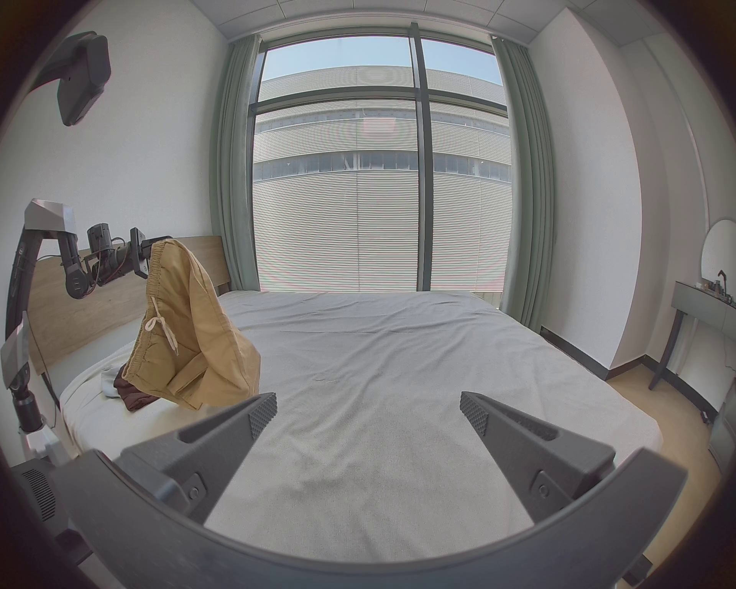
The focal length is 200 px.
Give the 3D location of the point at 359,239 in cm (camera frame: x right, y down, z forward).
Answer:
(-5.7, -44.6, 154.2)

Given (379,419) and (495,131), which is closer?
(379,419)

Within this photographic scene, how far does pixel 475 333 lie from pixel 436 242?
2.814ft

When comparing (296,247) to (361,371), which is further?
(296,247)

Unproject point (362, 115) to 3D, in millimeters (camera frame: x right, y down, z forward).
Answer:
(-34, -1480, 1286)

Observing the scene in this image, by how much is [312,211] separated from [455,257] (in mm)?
1185

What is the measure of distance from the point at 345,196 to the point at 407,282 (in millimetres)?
854

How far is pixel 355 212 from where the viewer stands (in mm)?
1489

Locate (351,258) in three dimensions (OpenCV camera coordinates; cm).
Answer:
(-12.2, -29.5, 157.8)

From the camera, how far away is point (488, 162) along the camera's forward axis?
1257mm

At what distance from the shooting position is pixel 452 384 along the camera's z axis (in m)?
0.494

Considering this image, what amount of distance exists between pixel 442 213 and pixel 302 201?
1.093 meters

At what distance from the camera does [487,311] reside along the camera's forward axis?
1.028m

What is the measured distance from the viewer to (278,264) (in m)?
1.576

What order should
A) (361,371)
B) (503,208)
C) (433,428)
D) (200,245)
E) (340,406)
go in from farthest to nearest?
(503,208), (200,245), (361,371), (340,406), (433,428)

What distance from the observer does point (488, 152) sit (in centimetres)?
123.8

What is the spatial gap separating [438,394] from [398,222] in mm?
1339

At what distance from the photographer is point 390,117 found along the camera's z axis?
1292 mm

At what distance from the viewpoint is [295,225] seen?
1.507 metres

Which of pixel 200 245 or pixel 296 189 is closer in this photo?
pixel 200 245

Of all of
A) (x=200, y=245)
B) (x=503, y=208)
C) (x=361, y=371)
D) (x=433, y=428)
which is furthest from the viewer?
(x=503, y=208)

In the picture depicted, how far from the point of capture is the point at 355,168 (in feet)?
4.599

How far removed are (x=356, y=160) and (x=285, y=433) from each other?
170.8cm
